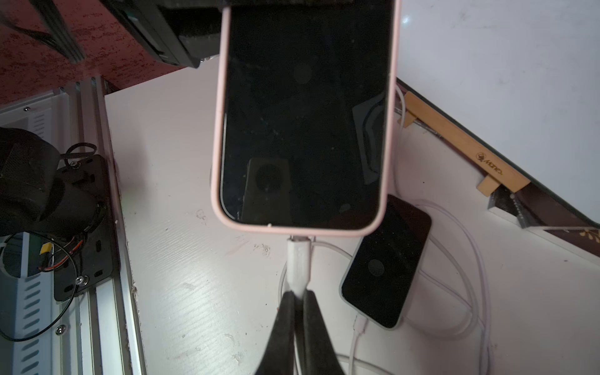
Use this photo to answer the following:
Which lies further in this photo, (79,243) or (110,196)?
(110,196)

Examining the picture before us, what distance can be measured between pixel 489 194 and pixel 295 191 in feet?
1.224

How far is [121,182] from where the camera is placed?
1.113ft

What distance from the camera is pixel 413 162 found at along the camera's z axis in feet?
1.145

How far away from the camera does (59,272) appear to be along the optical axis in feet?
0.890

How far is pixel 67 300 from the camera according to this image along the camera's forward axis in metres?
0.266

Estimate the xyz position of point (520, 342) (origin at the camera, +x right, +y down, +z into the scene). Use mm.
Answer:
(260, 171, 243)

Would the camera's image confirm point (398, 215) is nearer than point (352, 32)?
No

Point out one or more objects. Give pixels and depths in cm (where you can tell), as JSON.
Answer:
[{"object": "pink-cased phone", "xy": [301, 130], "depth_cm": 8.3}, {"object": "white charging cable", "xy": [300, 259]}]

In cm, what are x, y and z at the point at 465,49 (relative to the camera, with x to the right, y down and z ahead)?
(23.2, -17.3, 28.8)

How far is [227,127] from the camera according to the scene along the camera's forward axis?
0.081 metres

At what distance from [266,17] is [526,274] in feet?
1.328

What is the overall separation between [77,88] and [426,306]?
0.714 m

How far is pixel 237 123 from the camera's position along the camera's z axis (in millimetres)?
82

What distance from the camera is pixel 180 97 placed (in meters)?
0.419

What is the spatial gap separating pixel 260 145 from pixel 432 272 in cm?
30.1

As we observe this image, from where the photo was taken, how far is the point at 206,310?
10.30 inches

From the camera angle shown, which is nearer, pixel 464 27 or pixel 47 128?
pixel 464 27
